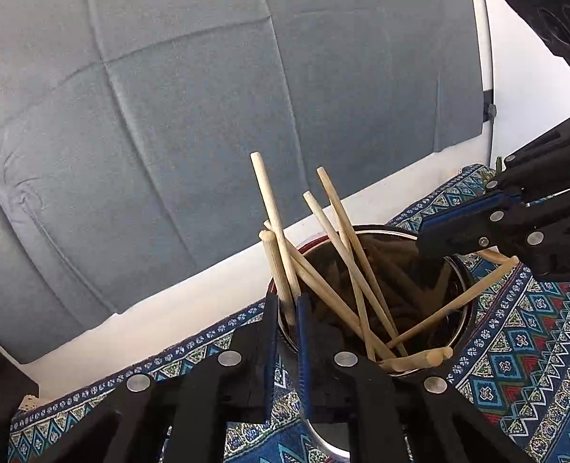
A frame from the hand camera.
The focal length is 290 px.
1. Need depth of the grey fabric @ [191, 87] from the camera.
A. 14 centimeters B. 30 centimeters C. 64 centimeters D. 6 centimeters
B. 30 centimeters
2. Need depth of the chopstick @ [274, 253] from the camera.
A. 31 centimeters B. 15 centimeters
B. 15 centimeters
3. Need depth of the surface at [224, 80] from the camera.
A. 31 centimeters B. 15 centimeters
A. 31 centimeters
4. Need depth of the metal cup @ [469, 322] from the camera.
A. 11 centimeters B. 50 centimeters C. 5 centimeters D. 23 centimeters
A. 11 centimeters
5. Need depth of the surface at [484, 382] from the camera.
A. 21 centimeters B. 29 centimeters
A. 21 centimeters
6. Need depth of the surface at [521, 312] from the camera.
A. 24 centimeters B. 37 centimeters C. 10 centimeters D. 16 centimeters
A. 24 centimeters
